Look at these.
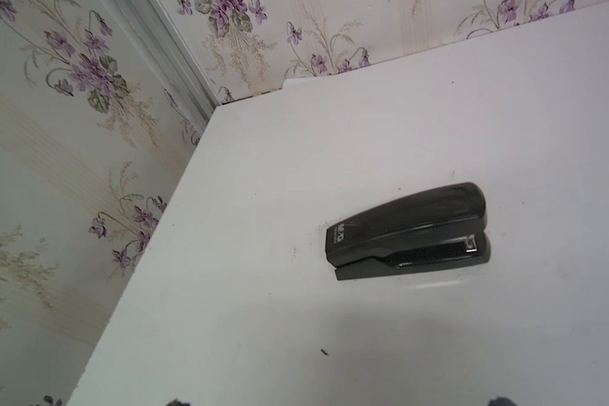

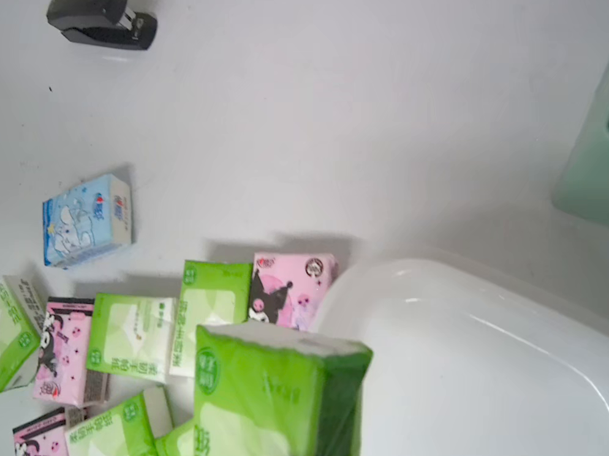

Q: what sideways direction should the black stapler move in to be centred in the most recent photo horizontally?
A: right
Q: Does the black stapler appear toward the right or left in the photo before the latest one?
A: right
